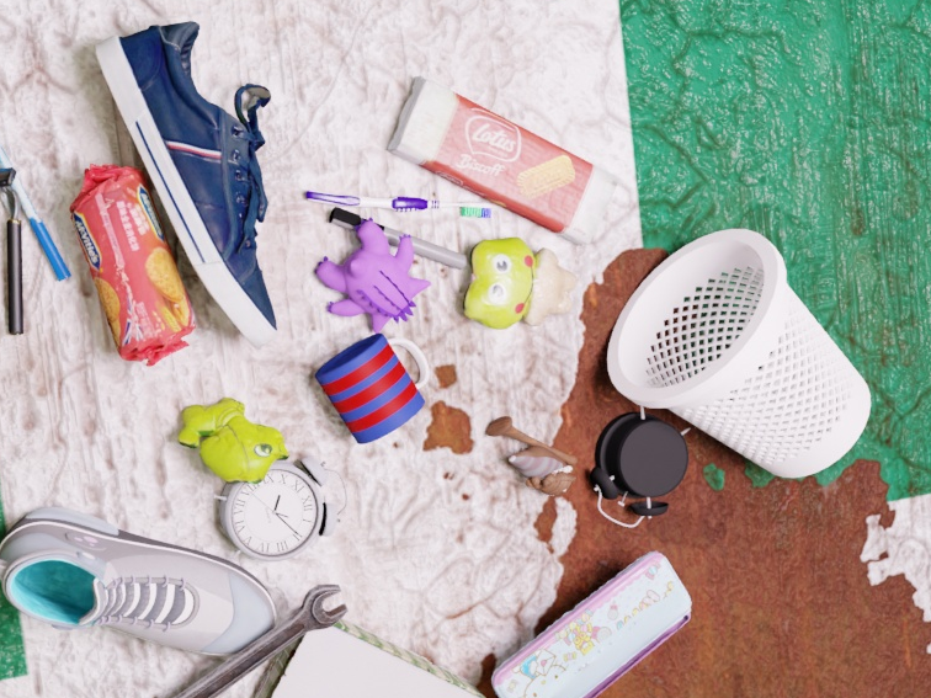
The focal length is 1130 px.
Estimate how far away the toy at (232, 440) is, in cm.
102.0
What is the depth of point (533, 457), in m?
1.097
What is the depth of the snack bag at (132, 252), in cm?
98.4
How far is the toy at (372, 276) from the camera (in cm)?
105.4
